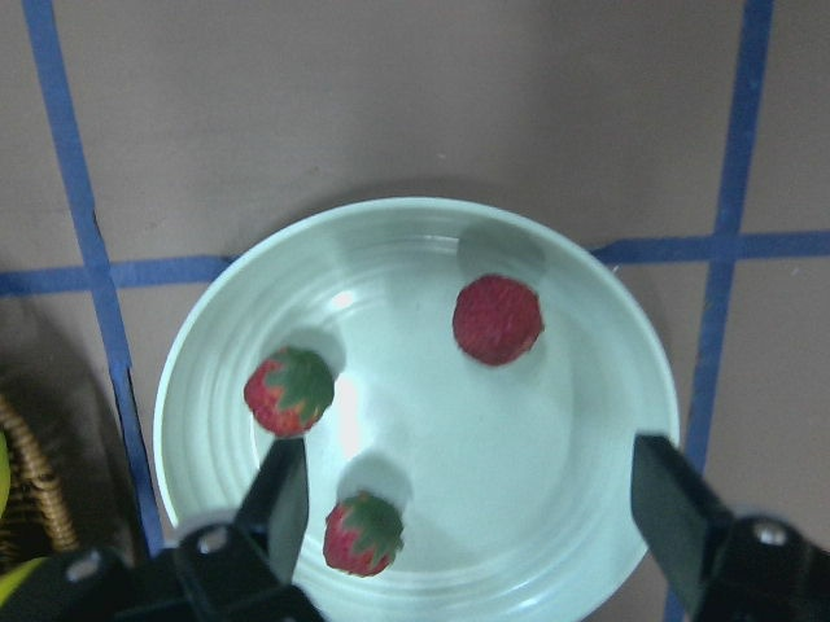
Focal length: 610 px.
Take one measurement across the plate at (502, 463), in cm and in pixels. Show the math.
True span ≈ 18.9 cm
Edges: (156, 409), (676, 409)
Span in pixels = 676 - 156 = 520 px
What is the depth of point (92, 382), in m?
0.244
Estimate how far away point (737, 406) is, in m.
0.245
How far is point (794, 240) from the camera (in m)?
0.223
